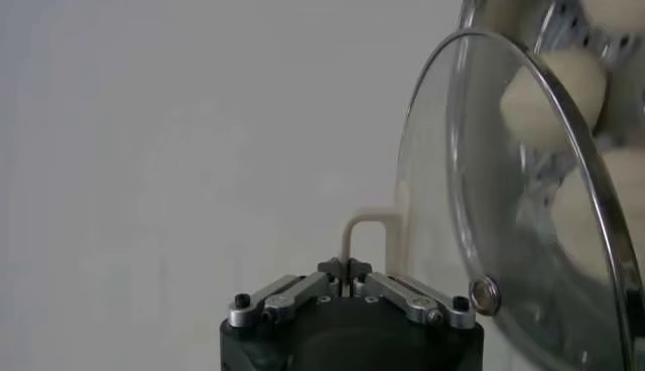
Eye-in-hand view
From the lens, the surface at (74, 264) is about 0.56 m away.
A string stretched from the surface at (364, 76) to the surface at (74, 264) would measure 0.58 m.
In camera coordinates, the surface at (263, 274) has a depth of 0.54 m.
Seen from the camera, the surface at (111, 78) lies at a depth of 0.52 m.
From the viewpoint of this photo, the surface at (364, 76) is 0.50 m away.
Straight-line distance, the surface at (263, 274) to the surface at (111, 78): 0.40 m.
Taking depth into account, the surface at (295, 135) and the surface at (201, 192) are 0.18 m apart.
